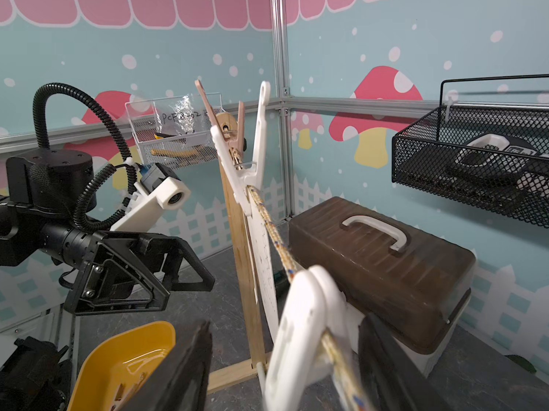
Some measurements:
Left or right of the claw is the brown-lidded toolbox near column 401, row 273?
Right
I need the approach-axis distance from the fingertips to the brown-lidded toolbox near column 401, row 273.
0.24 metres
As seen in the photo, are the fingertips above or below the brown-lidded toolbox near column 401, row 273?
Below
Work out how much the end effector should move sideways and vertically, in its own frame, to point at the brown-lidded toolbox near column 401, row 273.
Right 0.19 metres; down 0.19 metres
